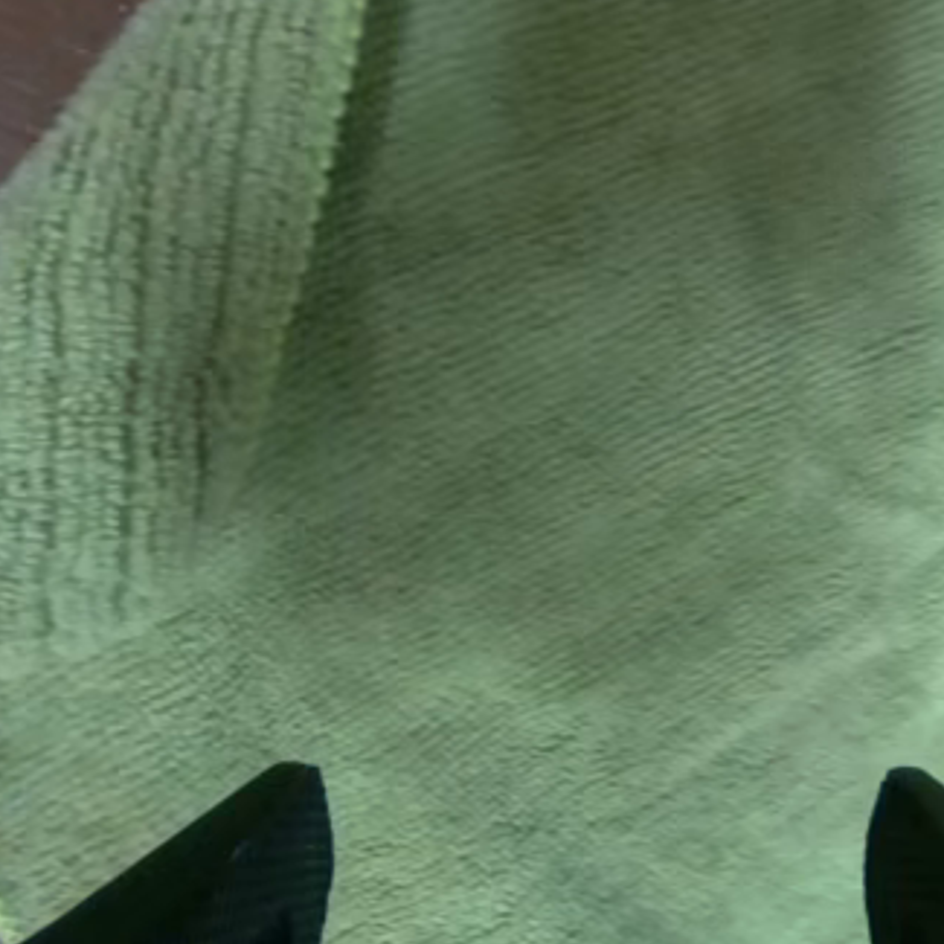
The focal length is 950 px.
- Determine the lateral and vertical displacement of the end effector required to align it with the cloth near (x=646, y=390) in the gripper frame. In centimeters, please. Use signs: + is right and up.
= (1.0, 1.6)
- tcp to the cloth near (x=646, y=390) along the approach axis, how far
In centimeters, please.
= 7.7
